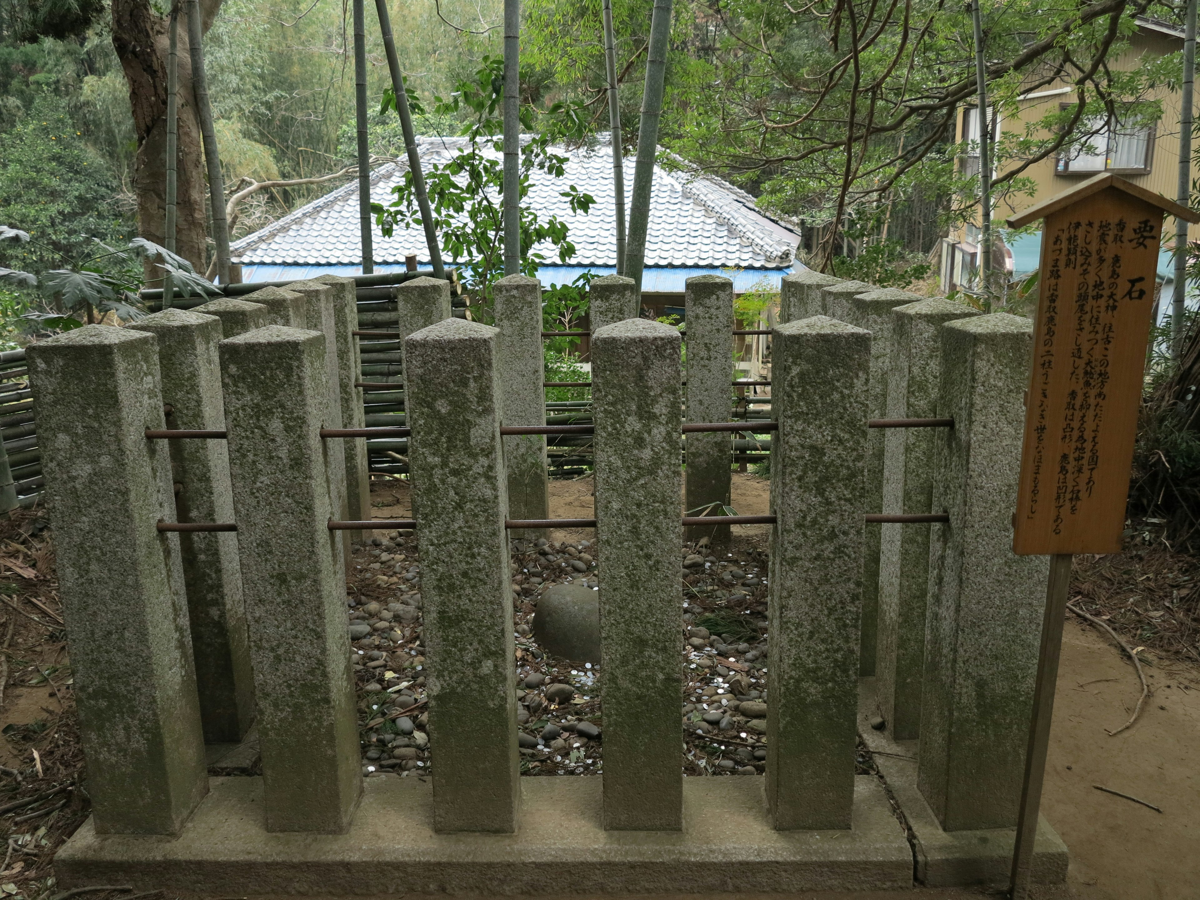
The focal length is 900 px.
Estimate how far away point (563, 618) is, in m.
3.654
